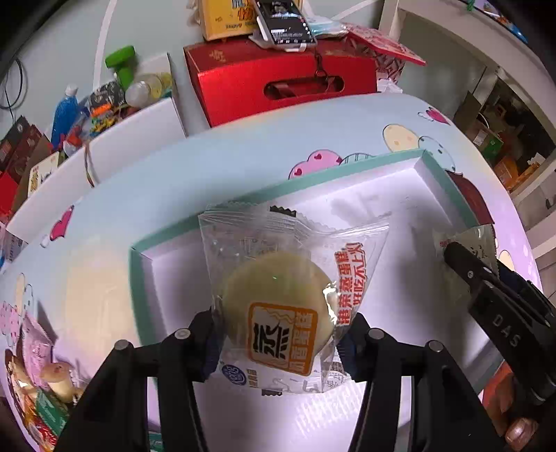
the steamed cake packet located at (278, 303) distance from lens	74 millimetres
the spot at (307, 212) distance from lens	172 millimetres
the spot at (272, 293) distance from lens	75 millimetres
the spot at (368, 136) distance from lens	213 millimetres
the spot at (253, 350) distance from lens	79 millimetres
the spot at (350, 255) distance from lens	79 millimetres
